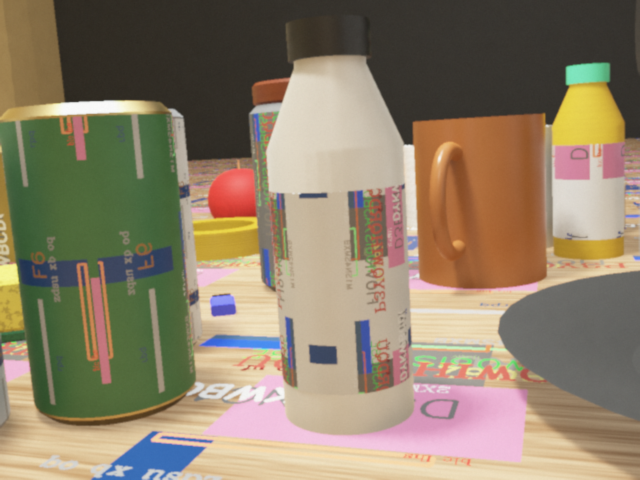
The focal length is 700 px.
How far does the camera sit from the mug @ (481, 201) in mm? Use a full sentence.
The distance from the camera to the mug @ (481, 201) is 442mm.
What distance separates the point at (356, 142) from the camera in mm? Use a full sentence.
As far as I can tell, the point at (356, 142) is 233mm from the camera.
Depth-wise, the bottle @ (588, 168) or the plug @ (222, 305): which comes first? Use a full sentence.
Of the bottle @ (588, 168) and the plug @ (222, 305), the one in front from the camera's view is the plug.
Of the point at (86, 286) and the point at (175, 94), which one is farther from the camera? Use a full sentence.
In terms of distance to the camera, between the point at (175, 94) and the point at (86, 286) the larger belongs to the point at (175, 94).
